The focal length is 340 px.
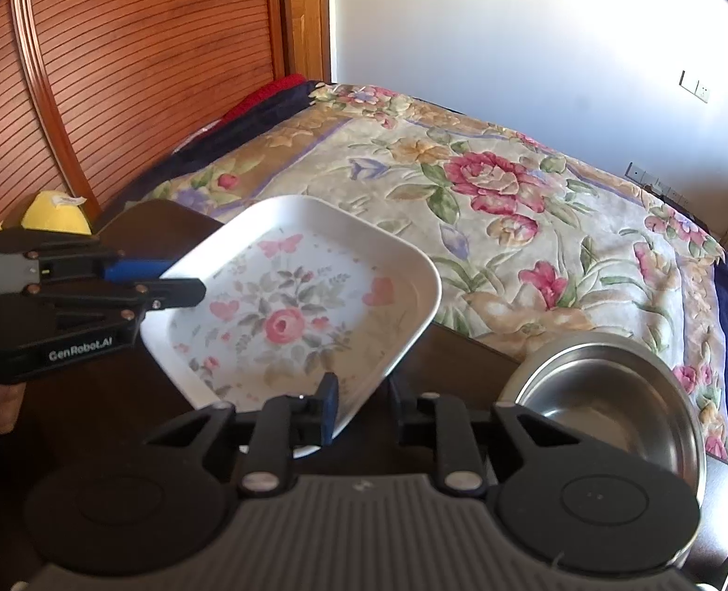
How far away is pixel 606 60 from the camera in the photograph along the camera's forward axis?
3.197ft

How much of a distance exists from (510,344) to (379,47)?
1768 mm

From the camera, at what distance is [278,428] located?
0.076m

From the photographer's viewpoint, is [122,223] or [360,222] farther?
[122,223]

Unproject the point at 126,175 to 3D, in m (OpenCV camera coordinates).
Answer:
(-0.562, -0.286, 0.638)

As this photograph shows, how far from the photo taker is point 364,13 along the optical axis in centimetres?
139.6

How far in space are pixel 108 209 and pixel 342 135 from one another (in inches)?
23.72

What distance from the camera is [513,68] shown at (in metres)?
1.275

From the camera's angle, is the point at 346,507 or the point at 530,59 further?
the point at 530,59

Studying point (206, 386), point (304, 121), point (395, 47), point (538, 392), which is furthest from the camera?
point (395, 47)

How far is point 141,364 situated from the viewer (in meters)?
0.176

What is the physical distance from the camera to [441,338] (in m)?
0.189

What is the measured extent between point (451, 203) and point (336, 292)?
0.559 meters

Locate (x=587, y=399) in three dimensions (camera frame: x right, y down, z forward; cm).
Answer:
(11.1, 5.1, 14.0)

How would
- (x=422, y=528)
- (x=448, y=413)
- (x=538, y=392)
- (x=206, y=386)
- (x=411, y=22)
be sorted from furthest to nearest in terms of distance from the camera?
(x=411, y=22) → (x=206, y=386) → (x=538, y=392) → (x=448, y=413) → (x=422, y=528)

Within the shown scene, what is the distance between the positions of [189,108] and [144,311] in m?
0.808

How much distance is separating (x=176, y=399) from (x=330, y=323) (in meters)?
0.098

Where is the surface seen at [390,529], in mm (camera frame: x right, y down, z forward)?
(4, 36, 45)

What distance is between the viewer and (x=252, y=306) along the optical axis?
0.647 ft

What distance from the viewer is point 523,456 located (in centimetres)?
6.0

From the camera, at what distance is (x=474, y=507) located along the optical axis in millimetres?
48

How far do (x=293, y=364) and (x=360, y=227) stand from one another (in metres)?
0.095

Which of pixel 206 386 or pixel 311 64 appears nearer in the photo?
pixel 206 386
